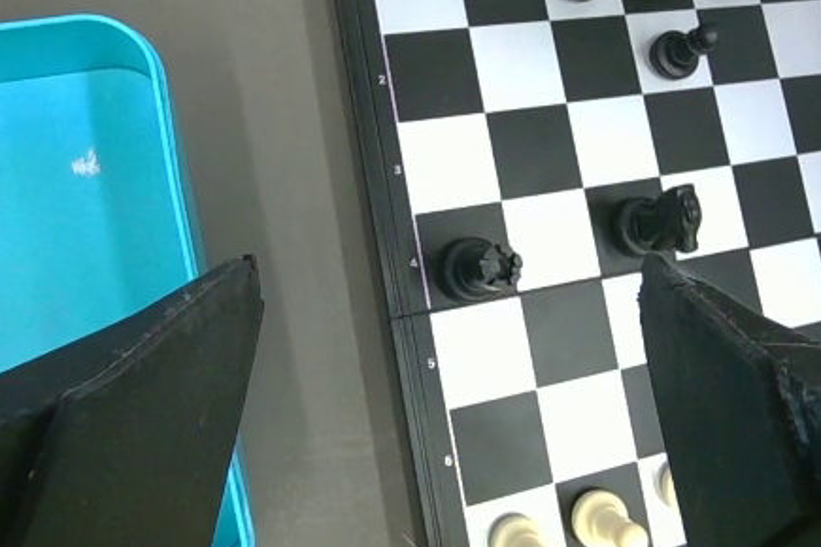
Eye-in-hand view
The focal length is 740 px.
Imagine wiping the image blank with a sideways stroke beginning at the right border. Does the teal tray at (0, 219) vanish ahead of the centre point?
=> no
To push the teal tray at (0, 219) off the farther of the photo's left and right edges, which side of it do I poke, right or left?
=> left
